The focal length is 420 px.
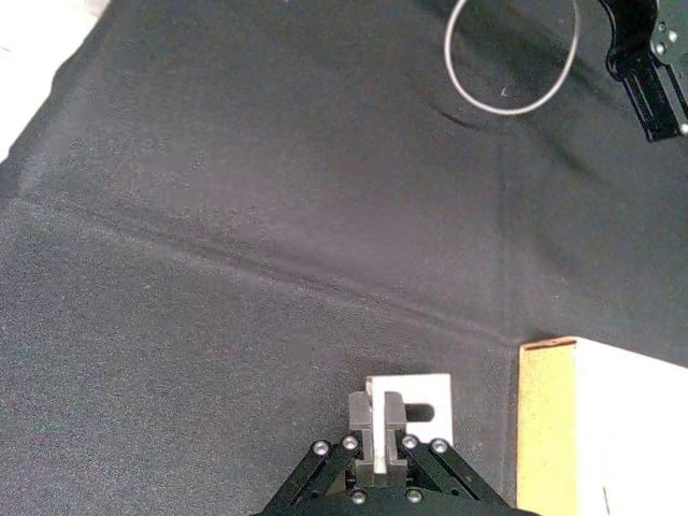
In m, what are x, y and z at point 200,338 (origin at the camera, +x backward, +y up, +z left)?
(-0.189, -0.035, 0.064)

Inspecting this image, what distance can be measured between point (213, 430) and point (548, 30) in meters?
0.408

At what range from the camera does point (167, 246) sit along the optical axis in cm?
19.5

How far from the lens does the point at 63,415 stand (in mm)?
162

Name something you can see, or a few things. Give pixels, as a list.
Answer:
- small silver angle iron (420,405)

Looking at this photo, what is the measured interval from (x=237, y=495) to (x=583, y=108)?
38.9cm

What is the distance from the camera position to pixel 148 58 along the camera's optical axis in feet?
0.713

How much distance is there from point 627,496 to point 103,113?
361 millimetres

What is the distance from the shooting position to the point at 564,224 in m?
0.311

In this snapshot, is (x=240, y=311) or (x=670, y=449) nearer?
(x=240, y=311)

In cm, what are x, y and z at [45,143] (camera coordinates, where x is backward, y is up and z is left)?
(-18.6, 5.1, 13.2)

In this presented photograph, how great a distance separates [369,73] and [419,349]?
0.178 metres

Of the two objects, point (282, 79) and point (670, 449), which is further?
point (670, 449)

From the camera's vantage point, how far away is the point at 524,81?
0.336 meters

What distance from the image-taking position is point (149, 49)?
0.719 feet

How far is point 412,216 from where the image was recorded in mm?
256

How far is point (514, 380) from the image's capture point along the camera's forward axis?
25.1 centimetres
